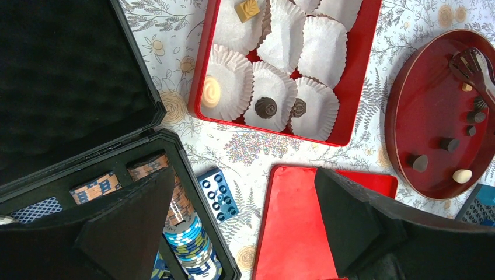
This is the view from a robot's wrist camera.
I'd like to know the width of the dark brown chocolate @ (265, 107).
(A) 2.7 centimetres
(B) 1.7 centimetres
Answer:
A
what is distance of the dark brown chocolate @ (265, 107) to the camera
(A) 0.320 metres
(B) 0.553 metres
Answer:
A
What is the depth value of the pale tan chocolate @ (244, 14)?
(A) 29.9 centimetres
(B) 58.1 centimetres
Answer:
A
